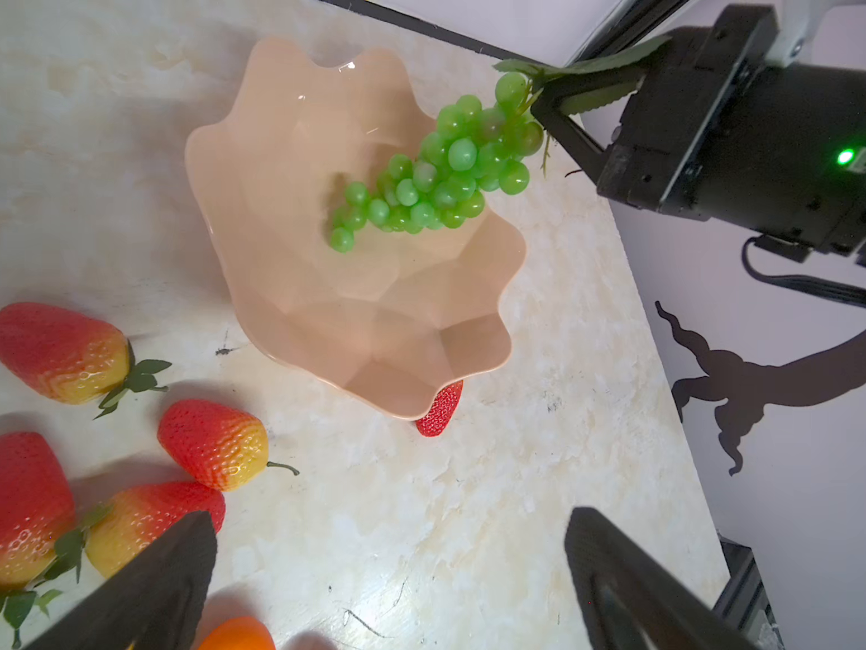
Do you know how far the fingertips are from the peach-pink fruit bowl at (x=368, y=324)?
[1] 9cm
[2] 96cm
[3] 20cm
[4] 44cm
[3] 20cm
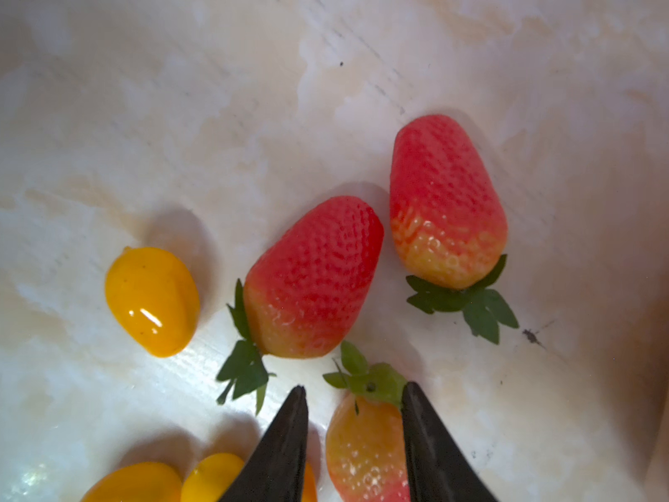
Do you know how far the fingertips are from the lone tomato at (x=153, y=300)?
[1] 5cm
[2] 13cm
[3] 8cm
[3] 8cm
